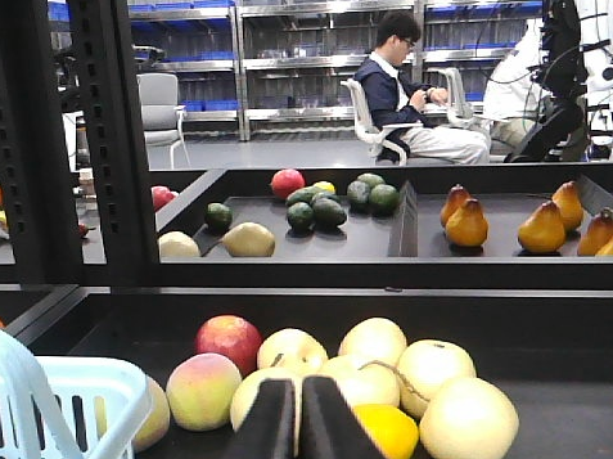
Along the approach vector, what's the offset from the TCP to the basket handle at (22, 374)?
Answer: 0.154 m
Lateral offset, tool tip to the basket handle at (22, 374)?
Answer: left 0.122 m
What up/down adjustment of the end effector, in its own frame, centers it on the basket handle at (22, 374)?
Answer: down 0.079 m
